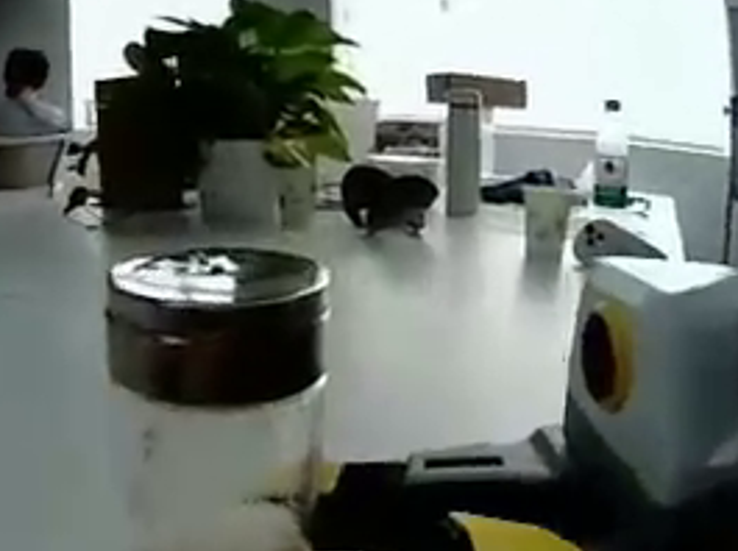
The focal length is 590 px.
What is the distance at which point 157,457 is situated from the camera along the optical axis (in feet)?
0.42

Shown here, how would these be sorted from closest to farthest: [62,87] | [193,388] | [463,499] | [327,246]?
[193,388] → [463,499] → [327,246] → [62,87]

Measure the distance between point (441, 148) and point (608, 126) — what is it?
2.908 ft

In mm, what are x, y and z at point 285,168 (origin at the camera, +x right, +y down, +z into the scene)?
(-124, -162, 874)

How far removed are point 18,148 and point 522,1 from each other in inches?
86.04

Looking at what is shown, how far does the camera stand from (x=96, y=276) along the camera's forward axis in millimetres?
562

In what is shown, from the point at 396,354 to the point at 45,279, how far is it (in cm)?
37.9

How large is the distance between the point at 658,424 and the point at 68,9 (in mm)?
4498

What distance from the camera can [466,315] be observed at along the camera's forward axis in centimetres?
50.7

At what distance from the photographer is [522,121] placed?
7.506 feet

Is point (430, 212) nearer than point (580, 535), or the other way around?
point (580, 535)

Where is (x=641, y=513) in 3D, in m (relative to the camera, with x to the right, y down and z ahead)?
(0.071, 0.055, 0.125)

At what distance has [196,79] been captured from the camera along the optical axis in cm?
83.7

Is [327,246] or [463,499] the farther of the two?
[327,246]

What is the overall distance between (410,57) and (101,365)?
7.793 feet

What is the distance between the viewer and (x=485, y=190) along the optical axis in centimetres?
122.2

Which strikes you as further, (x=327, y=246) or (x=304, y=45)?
(x=304, y=45)

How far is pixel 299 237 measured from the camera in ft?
2.64

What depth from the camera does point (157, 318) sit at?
0.12m

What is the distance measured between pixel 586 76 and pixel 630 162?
368 millimetres

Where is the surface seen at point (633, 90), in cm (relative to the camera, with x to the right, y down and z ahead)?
(106.7, -67.4, 203.2)

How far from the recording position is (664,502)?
117mm

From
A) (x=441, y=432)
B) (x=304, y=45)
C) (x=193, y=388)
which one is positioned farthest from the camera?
(x=304, y=45)
